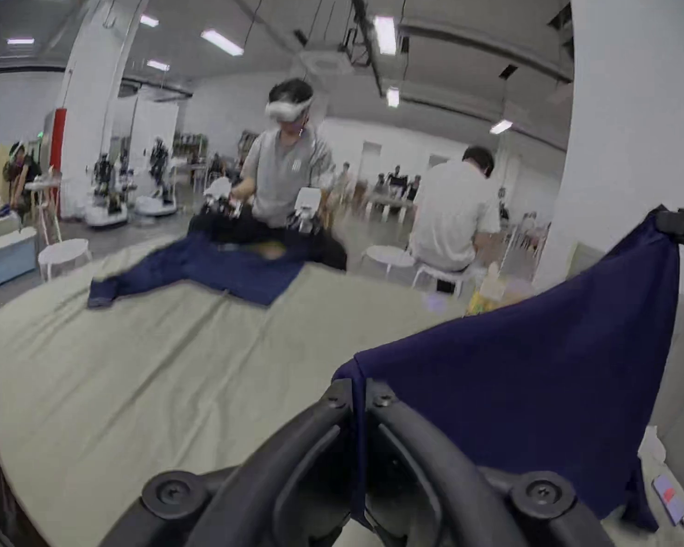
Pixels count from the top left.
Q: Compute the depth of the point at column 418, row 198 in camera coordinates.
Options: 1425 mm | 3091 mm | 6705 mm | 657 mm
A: 1425 mm
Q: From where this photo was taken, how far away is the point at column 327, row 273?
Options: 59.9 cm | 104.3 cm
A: 104.3 cm
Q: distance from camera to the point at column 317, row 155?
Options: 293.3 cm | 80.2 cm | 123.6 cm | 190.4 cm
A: 123.6 cm
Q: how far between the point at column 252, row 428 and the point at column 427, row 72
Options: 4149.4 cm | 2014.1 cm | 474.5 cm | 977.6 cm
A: 977.6 cm
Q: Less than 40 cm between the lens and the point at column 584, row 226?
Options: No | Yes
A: No
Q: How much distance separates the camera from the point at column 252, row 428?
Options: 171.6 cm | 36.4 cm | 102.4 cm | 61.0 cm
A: 36.4 cm
